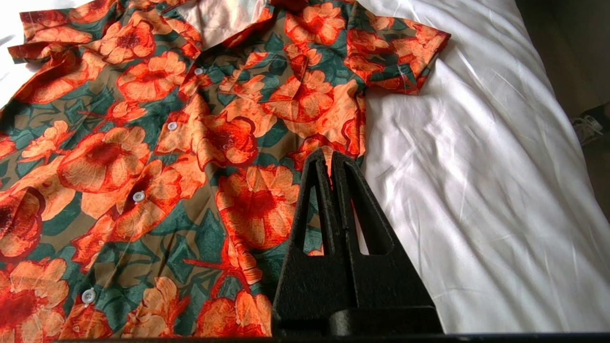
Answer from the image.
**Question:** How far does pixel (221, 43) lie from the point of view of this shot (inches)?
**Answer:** ~18.7in

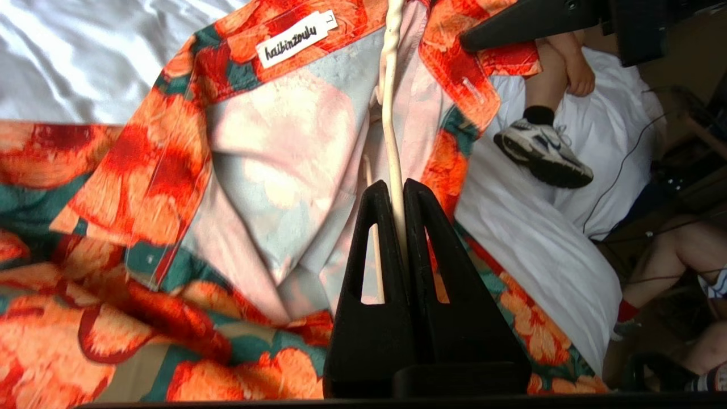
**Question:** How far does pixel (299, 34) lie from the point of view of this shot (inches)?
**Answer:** ~9.4in

